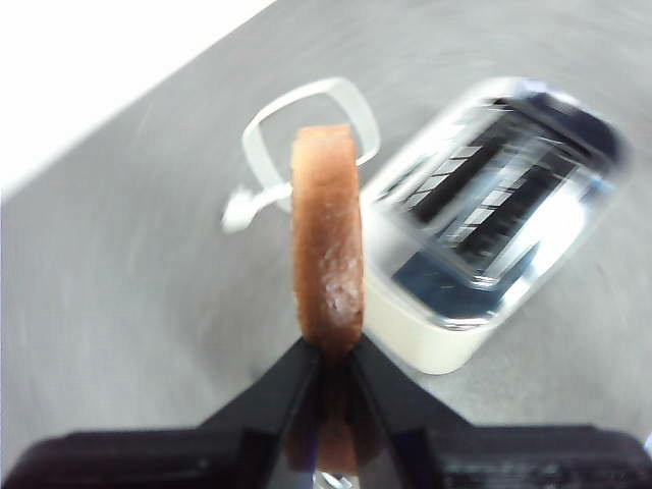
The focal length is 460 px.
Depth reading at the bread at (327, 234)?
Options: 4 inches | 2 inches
4 inches
